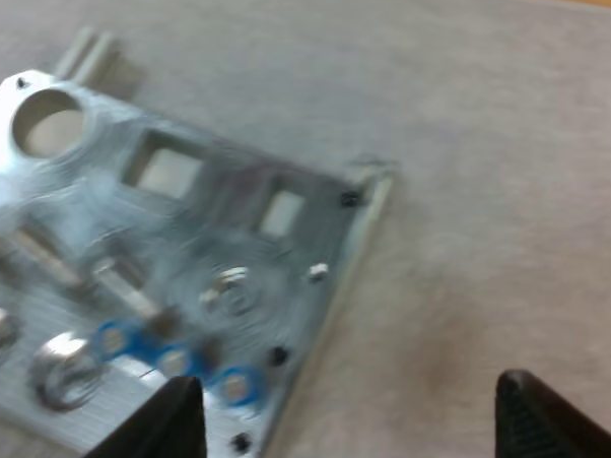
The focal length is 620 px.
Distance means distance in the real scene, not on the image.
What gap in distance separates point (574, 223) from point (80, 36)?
37.5cm

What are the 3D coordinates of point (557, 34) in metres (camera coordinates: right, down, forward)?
(0.182, -0.141, 0.450)

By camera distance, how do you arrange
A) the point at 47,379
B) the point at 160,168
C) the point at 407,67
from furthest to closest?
1. the point at 407,67
2. the point at 160,168
3. the point at 47,379

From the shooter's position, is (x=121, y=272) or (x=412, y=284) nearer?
(x=121, y=272)

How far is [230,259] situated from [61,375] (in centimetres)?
10.5

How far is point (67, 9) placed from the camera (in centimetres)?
47.9

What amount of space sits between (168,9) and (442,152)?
0.763 feet

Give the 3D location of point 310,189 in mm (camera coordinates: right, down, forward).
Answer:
(3, -23, 353)

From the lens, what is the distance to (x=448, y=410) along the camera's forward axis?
0.360m

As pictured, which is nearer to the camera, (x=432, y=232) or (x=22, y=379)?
(x=22, y=379)

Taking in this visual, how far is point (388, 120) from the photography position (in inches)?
16.98

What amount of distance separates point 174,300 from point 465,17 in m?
0.298

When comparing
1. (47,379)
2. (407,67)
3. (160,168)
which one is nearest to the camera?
(47,379)

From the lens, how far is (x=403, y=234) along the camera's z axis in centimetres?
40.0

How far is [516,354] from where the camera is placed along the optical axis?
1.213ft

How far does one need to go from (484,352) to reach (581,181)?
13.4 centimetres

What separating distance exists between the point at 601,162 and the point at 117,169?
310 millimetres

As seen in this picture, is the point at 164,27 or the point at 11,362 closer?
the point at 11,362

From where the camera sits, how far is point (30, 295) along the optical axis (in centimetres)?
34.2

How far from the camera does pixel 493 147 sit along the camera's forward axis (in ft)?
1.377

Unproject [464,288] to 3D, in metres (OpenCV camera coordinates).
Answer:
(0.100, 0.038, 0.386)

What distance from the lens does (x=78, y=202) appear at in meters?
0.357

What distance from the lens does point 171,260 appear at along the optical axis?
1.114ft
